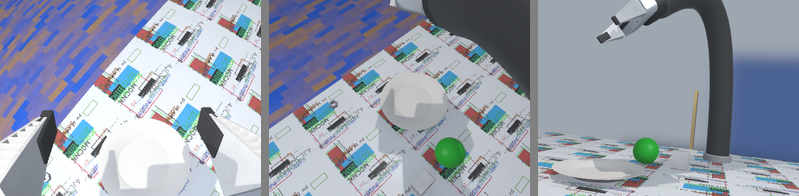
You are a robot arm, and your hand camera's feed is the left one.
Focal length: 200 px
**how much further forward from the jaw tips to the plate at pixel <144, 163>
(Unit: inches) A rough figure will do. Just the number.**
7

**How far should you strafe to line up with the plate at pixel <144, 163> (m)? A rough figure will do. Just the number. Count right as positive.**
+0.05

